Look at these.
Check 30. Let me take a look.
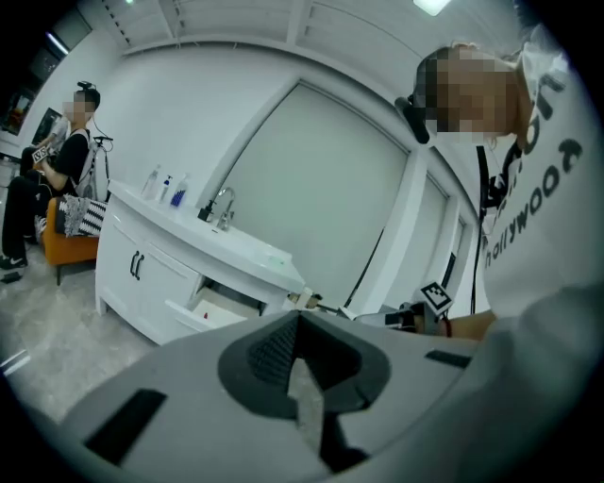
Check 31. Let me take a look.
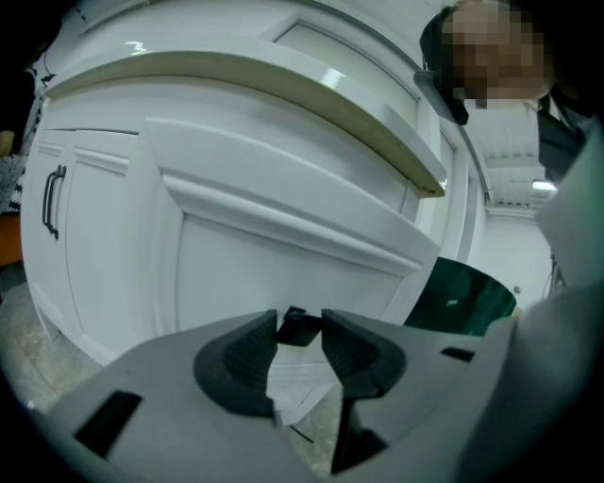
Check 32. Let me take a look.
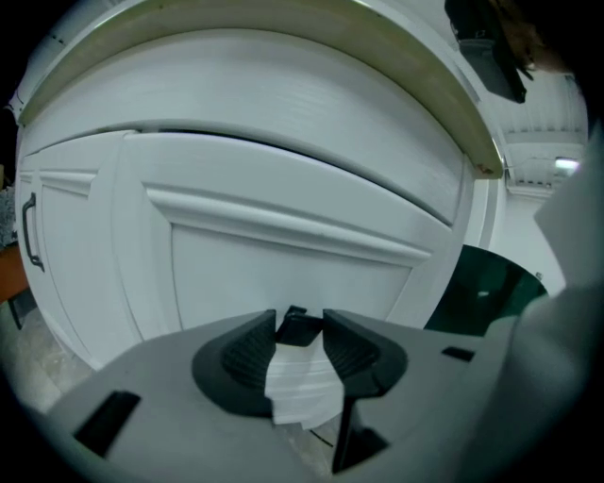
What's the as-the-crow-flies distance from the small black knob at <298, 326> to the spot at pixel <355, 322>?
approx. 4.3 cm
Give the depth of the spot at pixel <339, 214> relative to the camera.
approx. 8.8 cm
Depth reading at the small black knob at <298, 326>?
approx. 9.5 cm
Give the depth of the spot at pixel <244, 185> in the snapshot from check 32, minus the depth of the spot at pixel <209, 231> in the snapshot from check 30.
-59.7 cm
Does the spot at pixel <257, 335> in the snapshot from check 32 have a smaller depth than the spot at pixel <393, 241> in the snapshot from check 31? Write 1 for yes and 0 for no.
1
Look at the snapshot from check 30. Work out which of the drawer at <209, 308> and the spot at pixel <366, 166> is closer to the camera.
the drawer at <209, 308>
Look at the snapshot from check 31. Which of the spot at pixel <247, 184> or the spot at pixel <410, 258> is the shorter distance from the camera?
the spot at pixel <247, 184>
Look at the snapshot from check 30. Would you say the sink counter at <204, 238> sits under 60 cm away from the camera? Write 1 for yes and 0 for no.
1
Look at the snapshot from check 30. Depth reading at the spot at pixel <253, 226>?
approx. 109.1 cm
